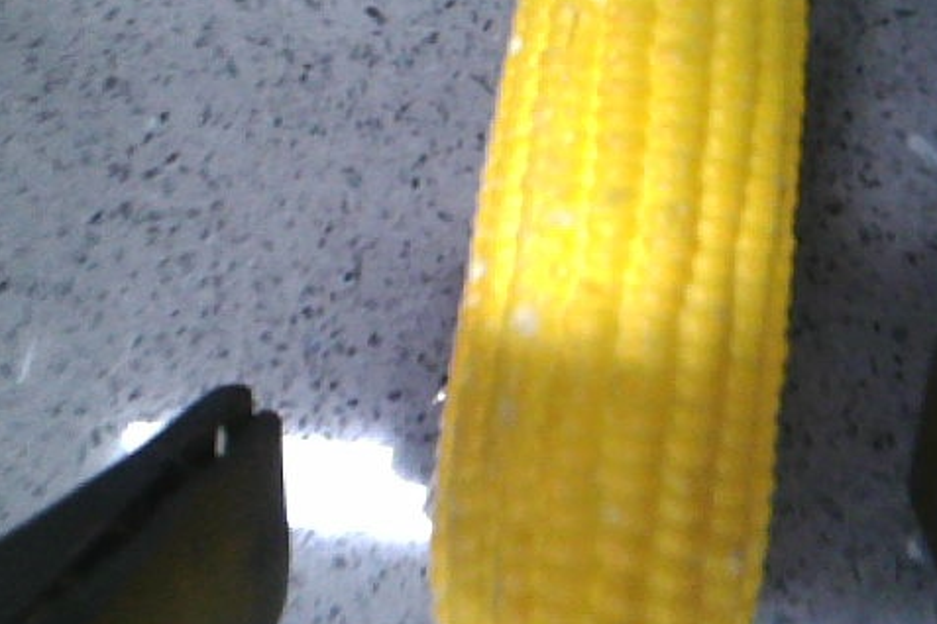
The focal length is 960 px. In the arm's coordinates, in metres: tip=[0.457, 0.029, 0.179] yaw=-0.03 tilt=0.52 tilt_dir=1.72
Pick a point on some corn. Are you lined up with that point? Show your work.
Corn: at (606, 475)
Spot straight below the gripper: (612, 433)
Error right in the image: about -0.001 m
Error up in the image: about -0.005 m
Image right, in the arm's axes = (cos(yaw), sin(yaw)) = (cos(-0.03), sin(-0.03)) = (1.000, -0.030)
Image up, in the arm's axes = (-sin(yaw), cos(yaw)) = (0.030, 1.000)
Move = error right * image right + error up * image up = -0.001 * (1.000, -0.030) + (-0.005) * (0.030, 1.000) = (-0.001, -0.005) m
Target = tip + move = (0.457, 0.029) + (-0.001, -0.005) = (0.456, 0.024) m
Length of the move = sqrt((-0.001)^2 + (-0.005)^2) = 0.005 m
Lined up (within 0.02 m)? 0.005 < 0.02, so yes
